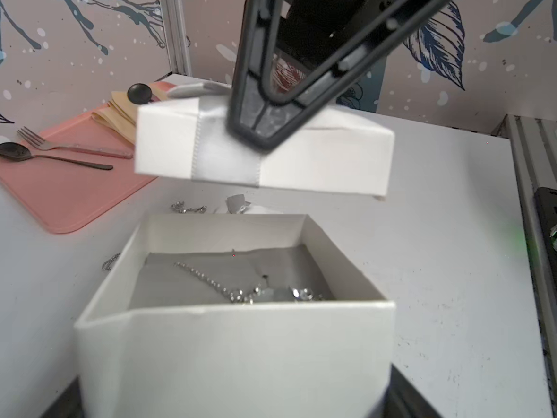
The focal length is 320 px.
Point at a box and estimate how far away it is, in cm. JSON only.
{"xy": [231, 375], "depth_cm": 7.0}
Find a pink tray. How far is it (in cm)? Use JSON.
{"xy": [67, 194], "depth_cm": 46.1}
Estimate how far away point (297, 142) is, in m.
0.096
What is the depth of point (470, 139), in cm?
52.6
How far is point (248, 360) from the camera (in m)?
0.070
